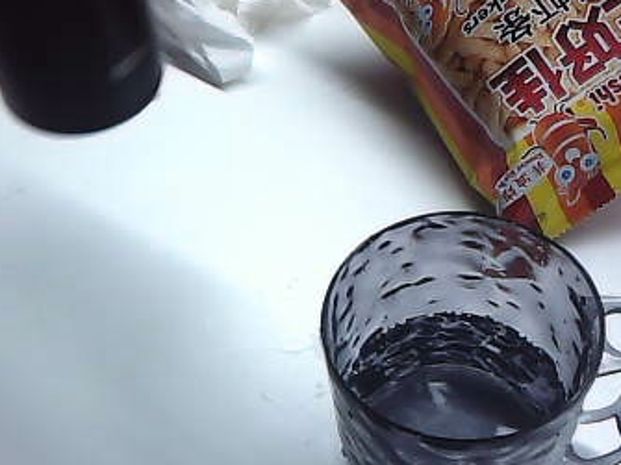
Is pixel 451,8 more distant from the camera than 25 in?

no

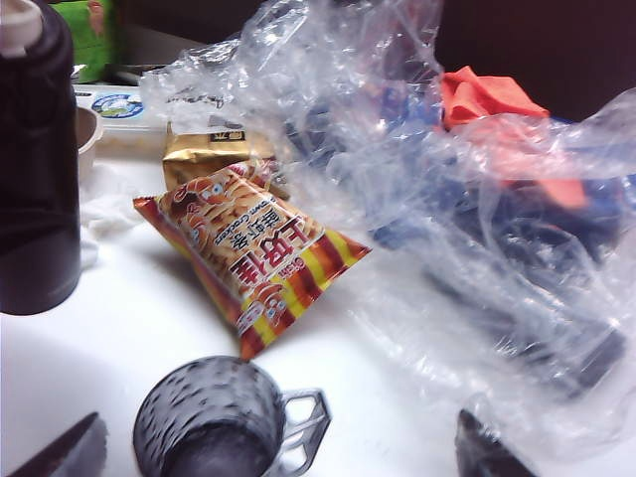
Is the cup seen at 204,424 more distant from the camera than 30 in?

no

